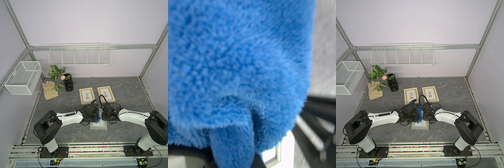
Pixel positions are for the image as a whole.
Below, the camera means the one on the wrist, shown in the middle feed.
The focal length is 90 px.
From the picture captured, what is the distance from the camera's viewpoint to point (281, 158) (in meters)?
0.170

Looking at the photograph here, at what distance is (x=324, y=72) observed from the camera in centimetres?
22.3

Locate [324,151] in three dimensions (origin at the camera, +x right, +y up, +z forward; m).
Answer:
(0.059, -0.053, 0.094)

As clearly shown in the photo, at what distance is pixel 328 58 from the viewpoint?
223 mm

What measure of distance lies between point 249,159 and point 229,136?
17 mm

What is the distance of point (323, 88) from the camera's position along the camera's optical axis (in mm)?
232

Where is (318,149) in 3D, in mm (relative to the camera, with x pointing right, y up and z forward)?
(57, -55, 99)

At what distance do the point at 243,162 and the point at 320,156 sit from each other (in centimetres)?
7.5

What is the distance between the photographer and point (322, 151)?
0.095 m

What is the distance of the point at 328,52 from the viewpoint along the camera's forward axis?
219 millimetres

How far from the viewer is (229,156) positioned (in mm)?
52

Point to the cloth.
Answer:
(222, 65)

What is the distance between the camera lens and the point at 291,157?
185 mm
